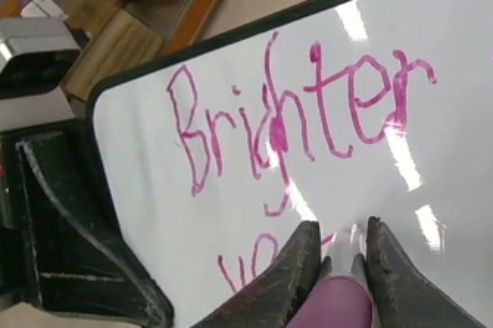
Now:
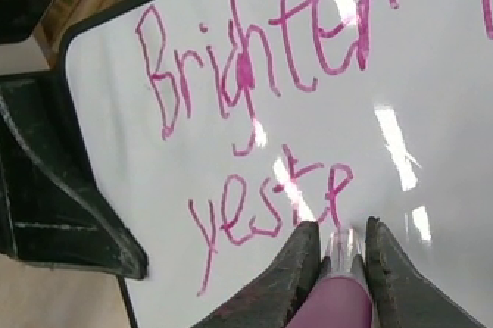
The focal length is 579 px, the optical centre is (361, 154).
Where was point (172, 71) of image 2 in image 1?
[204, 130]
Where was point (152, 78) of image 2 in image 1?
[182, 136]
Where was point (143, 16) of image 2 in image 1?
[174, 76]
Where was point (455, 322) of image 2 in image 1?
on the gripper
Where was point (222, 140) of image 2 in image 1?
[254, 200]
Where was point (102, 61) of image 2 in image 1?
[131, 115]
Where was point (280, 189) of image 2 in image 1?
hidden
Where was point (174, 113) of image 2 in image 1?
[204, 171]
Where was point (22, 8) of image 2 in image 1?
[52, 61]
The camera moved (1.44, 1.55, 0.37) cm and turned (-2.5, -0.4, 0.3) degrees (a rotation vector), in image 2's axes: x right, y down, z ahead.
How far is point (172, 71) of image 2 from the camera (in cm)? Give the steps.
Match in image 1: (204, 130)
Lens distortion: small
Without the rotation = (204, 130) rotated by (2.5, 0.4, -0.3) degrees = (208, 106)
Parallax in x = 208 - 172 = 36 px
Pixels from centre = 208 - 361 = -153 px
Depth = (focal length * move right - pixels from centre * move ahead) / parallax = (579 * 1.44 - (-153) * 0.37) / 36 = (833.76 - (-56.61)) / 36 = 890.37 / 36 = 24.7 cm
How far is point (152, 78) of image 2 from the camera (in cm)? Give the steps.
Match in image 1: (182, 136)
Lens distortion: small
Without the rotation = (182, 136) rotated by (2.5, 0.4, -0.3) degrees = (186, 112)
Parallax in x = 186 - 152 = 34 px
Pixels from centre = 186 - 361 = -175 px
Depth = (focal length * move right - pixels from centre * move ahead) / parallax = (579 * 1.44 - (-175) * 0.37) / 34 = (833.76 - (-64.75)) / 34 = 898.51 / 34 = 26.4 cm
